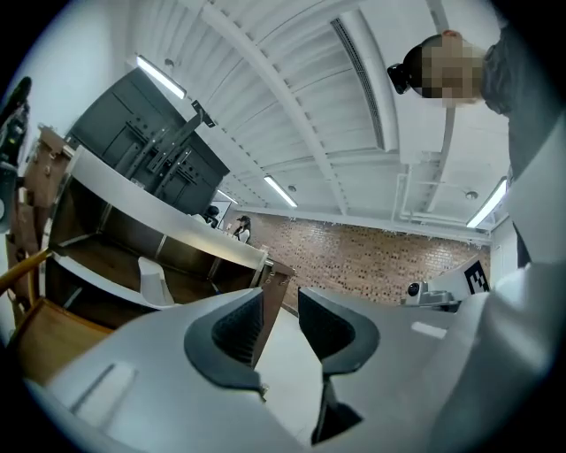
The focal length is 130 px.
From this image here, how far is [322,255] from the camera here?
3242 mm

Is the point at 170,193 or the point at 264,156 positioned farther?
the point at 264,156

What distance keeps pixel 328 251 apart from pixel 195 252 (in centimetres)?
302.4

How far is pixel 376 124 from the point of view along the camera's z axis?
1.030 m

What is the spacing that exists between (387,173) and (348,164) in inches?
26.95

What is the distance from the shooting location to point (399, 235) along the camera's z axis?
7.650 ft

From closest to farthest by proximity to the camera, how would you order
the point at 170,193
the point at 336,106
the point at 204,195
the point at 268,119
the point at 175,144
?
1. the point at 175,144
2. the point at 170,193
3. the point at 204,195
4. the point at 336,106
5. the point at 268,119

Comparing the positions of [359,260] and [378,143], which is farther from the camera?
[359,260]

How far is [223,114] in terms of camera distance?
1938 millimetres

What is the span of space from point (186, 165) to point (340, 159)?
217.8cm

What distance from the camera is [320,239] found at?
3.491m

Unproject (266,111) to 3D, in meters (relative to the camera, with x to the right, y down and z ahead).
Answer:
(-0.240, -1.730, 1.663)

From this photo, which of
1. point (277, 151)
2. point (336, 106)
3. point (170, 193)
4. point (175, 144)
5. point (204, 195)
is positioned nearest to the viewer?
point (175, 144)

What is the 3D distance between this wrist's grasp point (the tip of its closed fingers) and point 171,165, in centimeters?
102.1

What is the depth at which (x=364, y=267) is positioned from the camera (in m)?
2.515

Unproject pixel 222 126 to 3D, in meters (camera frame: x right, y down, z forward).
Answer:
(-1.234, -2.029, 2.243)

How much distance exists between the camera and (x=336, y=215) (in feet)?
11.517

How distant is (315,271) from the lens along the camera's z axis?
314.1 cm

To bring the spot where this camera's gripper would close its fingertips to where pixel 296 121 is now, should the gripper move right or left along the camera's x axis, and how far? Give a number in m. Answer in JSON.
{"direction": "right", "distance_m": 0.180}

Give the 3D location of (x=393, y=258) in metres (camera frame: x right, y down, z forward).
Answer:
(2.280, 0.703, 2.222)

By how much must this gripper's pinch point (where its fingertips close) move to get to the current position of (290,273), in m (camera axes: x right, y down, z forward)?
(0.034, 0.204, 0.560)

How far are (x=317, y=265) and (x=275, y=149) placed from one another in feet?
9.196

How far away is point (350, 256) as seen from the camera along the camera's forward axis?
281.2 centimetres

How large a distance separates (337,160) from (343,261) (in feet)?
7.064

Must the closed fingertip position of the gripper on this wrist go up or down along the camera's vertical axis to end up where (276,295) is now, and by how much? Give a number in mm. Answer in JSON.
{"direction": "down", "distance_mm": 314}

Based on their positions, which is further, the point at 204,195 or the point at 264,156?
the point at 264,156

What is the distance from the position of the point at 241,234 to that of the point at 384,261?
2.946m
